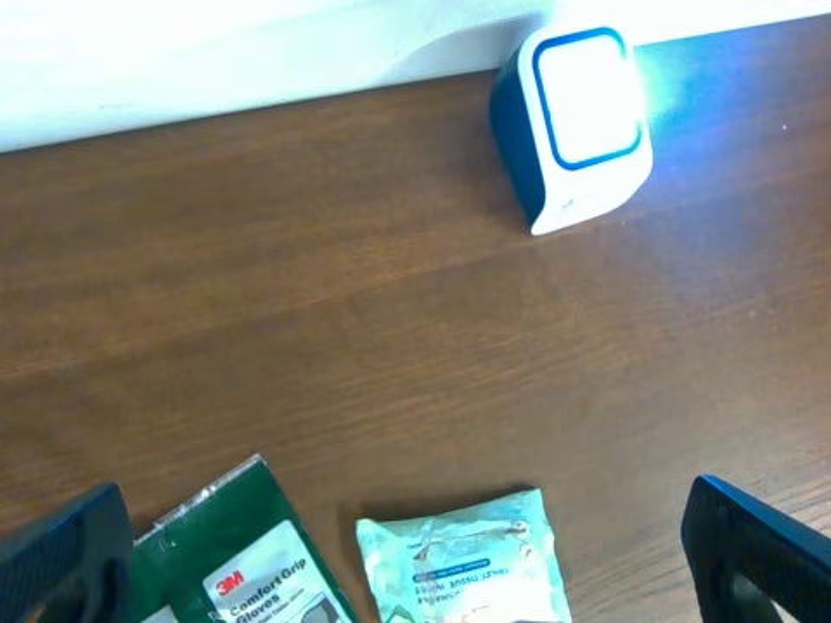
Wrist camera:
**Relative to the gripper, how far over to the left or right is the packet at pixel (x=461, y=565), in cm?**
3.1 cm to the right

**on the wrist cam picture how far up or down is the packet at pixel (x=461, y=565) from where the fingers aim
(in cm)**
21.5 cm down

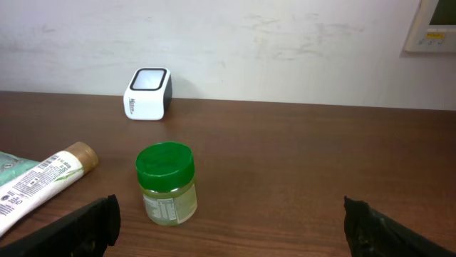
**Relative to the gripper, how far over to the left or right is the white tube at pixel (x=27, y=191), in cm?**
25.2 cm to the left

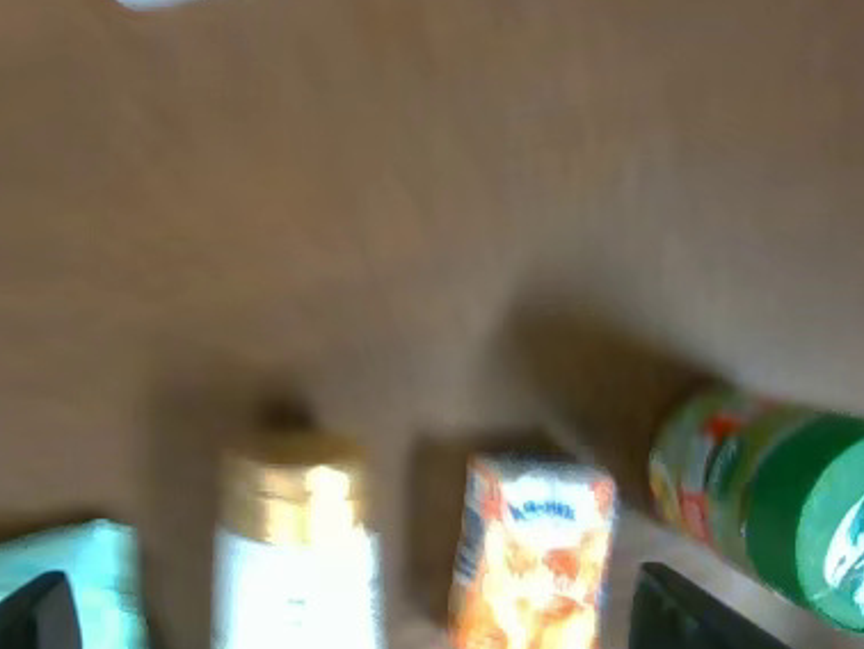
**Relative to the gripper, how far over to the left or right is the orange-white packet, in cm?**
6.2 cm to the right

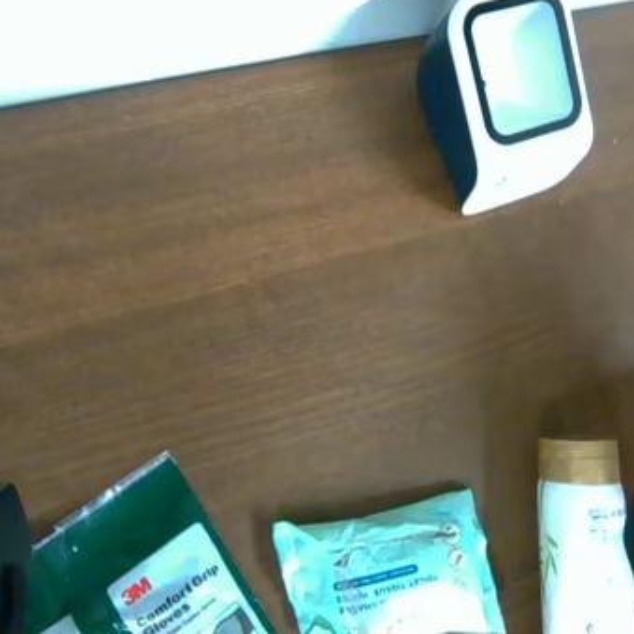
**Relative to the gripper, how far over to the left or right is the green glove package at pixel (x=131, y=575), in cm?**
11.0 cm to the left

